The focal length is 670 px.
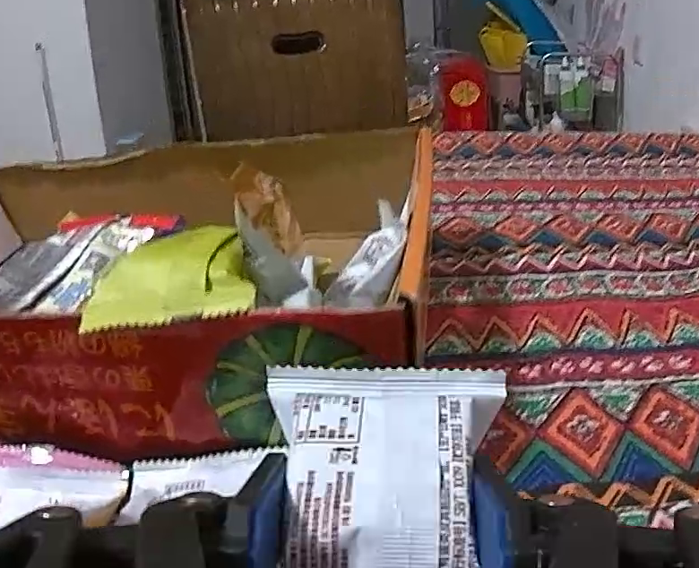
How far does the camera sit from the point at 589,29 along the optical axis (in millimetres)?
2193

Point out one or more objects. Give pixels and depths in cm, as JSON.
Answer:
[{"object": "zigzag-patterned red cloth", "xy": [689, 312], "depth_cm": 31.4}]

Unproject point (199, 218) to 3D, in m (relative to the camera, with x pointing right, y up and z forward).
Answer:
(-0.100, 0.044, 0.436)

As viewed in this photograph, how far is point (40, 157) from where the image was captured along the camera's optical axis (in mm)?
2810

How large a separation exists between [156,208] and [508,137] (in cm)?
34.9

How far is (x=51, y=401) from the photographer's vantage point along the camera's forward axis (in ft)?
0.75

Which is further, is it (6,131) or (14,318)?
(6,131)

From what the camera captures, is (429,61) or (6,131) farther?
(6,131)

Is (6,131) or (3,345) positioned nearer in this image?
(3,345)

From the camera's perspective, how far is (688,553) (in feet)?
0.25

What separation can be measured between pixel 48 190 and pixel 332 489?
0.40 m

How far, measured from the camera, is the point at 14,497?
187 millimetres

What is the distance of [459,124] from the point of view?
1882 mm

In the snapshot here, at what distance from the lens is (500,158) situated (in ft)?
1.90

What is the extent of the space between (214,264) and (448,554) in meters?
0.13

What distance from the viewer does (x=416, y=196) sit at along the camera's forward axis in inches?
11.15

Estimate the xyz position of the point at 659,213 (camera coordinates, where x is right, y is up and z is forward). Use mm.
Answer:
(222, 52, 442)

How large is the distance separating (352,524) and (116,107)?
10.125 ft
